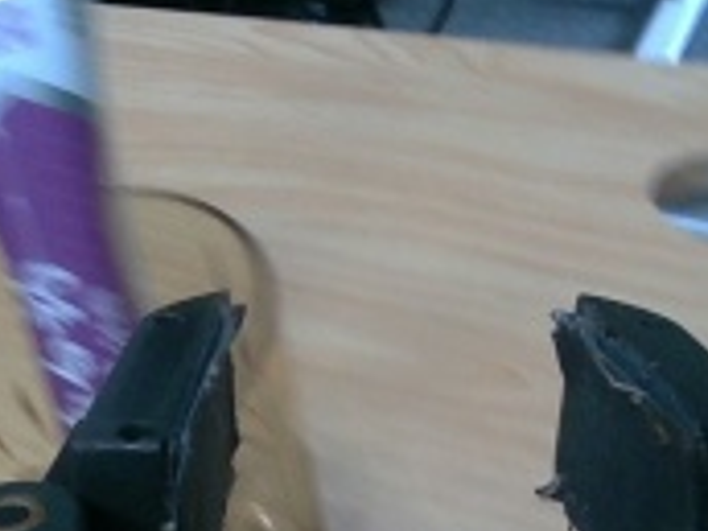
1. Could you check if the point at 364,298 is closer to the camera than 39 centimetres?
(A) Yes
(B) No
A
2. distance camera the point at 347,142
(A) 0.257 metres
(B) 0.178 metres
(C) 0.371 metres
C
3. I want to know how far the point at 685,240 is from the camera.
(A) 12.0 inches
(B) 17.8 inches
A
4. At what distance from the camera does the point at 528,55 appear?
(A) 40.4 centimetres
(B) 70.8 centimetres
A
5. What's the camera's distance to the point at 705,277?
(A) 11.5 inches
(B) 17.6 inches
A
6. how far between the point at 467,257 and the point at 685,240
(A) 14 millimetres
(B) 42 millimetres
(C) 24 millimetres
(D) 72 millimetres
D
